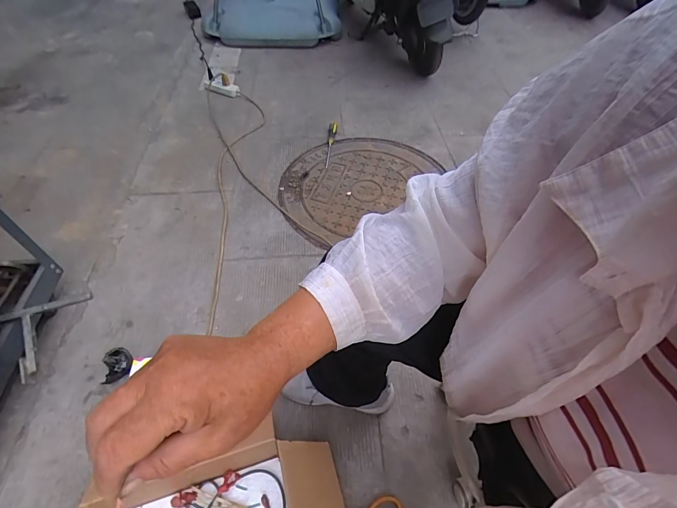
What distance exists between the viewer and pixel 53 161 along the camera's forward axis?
1225 mm

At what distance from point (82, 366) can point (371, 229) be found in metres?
0.841

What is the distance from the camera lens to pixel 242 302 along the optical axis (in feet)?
2.981

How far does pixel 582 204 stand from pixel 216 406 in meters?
0.255

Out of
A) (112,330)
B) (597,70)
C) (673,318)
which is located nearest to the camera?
(673,318)

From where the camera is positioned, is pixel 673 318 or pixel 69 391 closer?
pixel 673 318

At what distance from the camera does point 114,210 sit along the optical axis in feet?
3.590

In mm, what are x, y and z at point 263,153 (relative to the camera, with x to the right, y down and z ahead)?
(-289, -388, 1333)

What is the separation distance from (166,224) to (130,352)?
1.404ft

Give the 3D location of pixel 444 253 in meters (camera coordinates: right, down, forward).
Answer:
(0.095, -0.001, 0.313)

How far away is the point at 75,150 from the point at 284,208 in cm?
88.3

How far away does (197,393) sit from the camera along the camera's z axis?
207mm

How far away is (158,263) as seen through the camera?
0.994 m

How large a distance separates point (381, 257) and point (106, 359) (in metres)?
0.774

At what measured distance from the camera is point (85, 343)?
84.5 centimetres

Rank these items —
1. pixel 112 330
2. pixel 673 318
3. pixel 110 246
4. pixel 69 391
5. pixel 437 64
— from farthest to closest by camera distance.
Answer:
pixel 437 64 → pixel 110 246 → pixel 112 330 → pixel 69 391 → pixel 673 318

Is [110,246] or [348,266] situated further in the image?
[110,246]

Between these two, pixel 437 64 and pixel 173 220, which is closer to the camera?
pixel 173 220

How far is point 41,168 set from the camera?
1206 mm

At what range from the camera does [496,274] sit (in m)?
0.279

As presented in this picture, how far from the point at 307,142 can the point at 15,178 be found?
1040 millimetres

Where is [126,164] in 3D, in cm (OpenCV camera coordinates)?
(-78.4, -33.0, 127.9)

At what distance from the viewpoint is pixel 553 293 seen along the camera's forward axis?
0.239 metres
